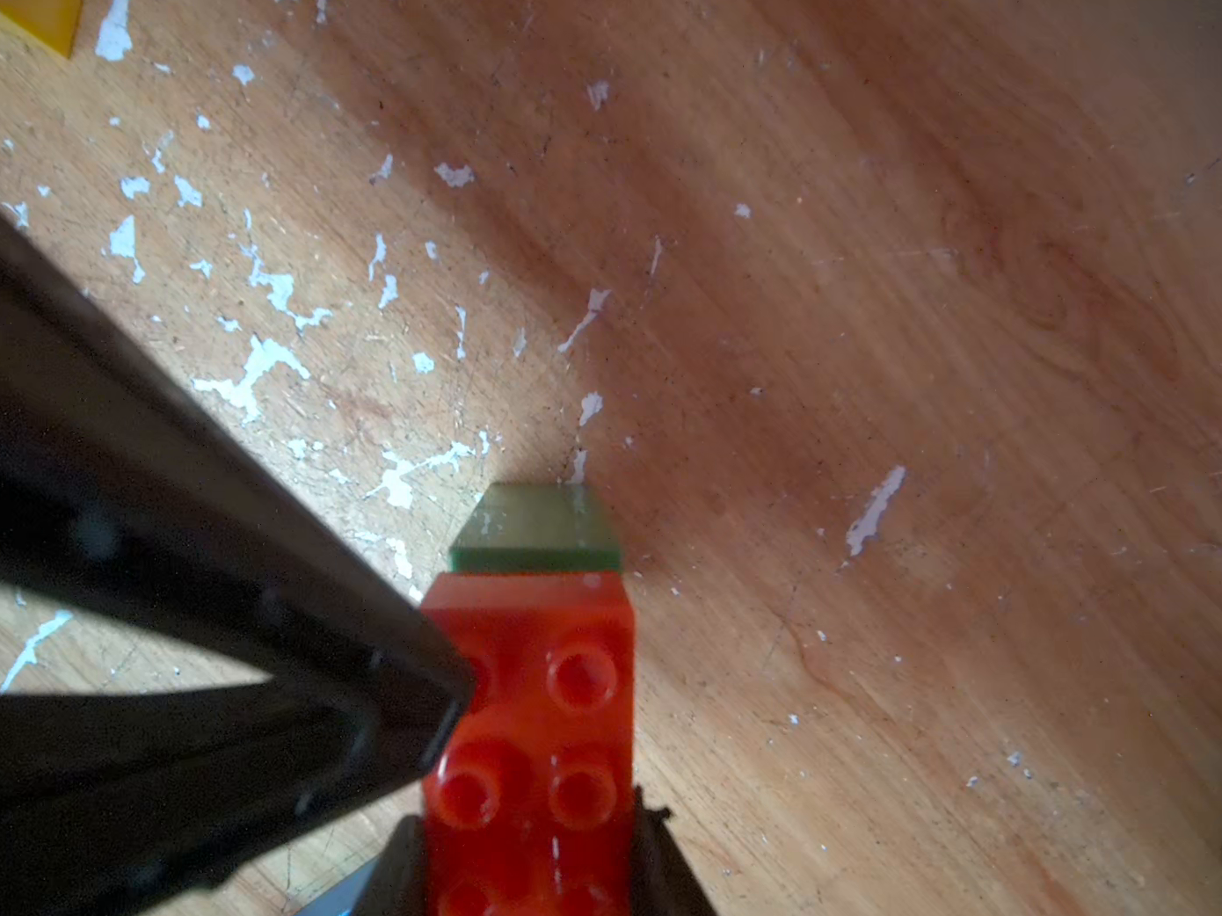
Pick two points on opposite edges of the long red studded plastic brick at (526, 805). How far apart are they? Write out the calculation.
Physical span ≈ 2.9 cm
Opposite edges: (426, 806), (633, 804)
Span in pixels = √((633 − 426)² + (806 − 804)²) = 207 px
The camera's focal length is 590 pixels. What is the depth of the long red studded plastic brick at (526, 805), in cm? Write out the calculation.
Depth = focal length × physical span / span in pixels = 590 × 2.9 / 207 = 8.3 cm
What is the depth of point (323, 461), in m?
0.181
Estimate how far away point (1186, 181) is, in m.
0.160
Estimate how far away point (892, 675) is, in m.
0.184
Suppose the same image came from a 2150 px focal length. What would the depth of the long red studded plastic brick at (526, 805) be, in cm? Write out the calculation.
Depth = focal length × physical span / span in pixels = 2150 × 2.9 / 207 = 30.1 cm
